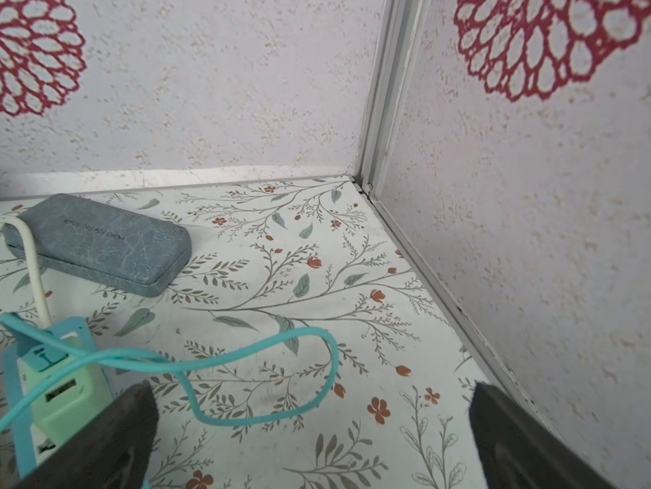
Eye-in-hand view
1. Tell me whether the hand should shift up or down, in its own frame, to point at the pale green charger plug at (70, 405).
Down
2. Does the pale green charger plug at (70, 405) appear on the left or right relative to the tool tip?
Left
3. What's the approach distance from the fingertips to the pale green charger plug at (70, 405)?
4.1 cm
